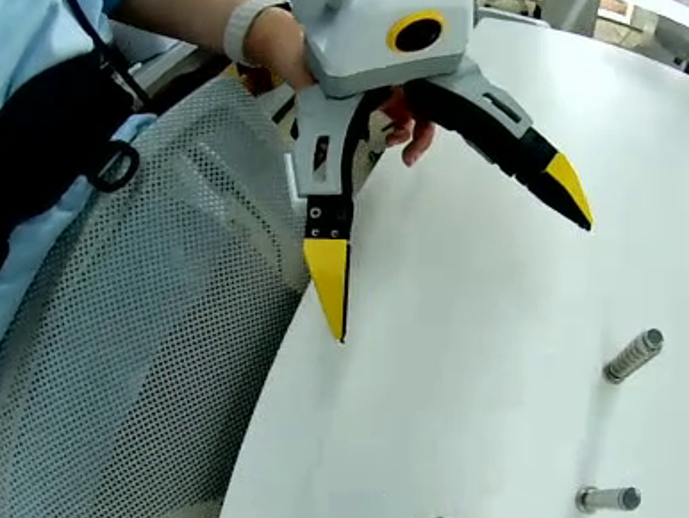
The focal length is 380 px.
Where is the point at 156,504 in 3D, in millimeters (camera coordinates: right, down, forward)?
(-148, 159, 207)

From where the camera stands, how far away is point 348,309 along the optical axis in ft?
0.86

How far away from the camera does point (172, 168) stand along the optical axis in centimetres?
24.0

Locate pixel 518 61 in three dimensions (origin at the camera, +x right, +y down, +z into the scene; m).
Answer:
(0.217, -0.294, 0.445)

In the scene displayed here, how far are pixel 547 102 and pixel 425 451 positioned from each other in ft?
1.29

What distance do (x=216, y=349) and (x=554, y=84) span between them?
1.555ft

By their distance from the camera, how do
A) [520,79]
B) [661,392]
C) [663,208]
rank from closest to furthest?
[661,392] → [663,208] → [520,79]

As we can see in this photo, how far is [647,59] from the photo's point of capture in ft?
1.49

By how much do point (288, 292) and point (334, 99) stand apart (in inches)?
6.38

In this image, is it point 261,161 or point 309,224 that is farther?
point 261,161

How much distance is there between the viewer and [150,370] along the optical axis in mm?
227

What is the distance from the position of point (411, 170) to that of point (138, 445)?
307mm

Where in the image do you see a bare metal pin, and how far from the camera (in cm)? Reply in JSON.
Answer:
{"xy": [609, 501], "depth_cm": 11.8}

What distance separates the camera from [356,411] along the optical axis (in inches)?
8.59

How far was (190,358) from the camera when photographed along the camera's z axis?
247 mm

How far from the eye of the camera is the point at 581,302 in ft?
0.74

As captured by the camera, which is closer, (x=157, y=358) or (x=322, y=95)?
(x=322, y=95)

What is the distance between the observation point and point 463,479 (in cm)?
17.9

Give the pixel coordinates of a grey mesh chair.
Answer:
[113,417]
